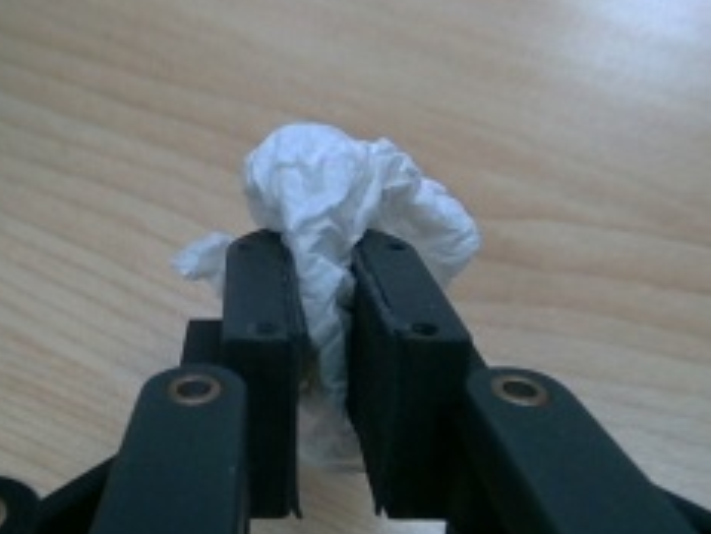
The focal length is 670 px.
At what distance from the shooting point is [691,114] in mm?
184

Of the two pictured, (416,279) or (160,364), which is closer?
(416,279)

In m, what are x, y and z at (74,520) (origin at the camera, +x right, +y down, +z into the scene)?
(-0.027, 0.024, 0.061)

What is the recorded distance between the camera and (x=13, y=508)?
5.4 centimetres

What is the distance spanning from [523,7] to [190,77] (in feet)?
0.332

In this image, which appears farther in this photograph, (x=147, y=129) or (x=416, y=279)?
(x=147, y=129)

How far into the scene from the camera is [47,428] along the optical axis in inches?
5.04

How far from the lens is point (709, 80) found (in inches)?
7.51

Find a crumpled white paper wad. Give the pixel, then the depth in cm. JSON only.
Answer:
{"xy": [346, 202], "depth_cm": 10.6}

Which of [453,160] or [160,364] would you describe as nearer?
[160,364]

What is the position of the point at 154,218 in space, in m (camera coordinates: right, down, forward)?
(-0.049, -0.012, 0.157)

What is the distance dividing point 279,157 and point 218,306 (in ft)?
0.147

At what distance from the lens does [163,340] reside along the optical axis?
0.460 feet

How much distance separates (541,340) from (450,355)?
0.076m

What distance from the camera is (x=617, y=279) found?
0.512 ft

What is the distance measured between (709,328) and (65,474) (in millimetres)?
135

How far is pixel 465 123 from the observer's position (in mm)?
178

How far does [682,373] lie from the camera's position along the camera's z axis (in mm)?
145
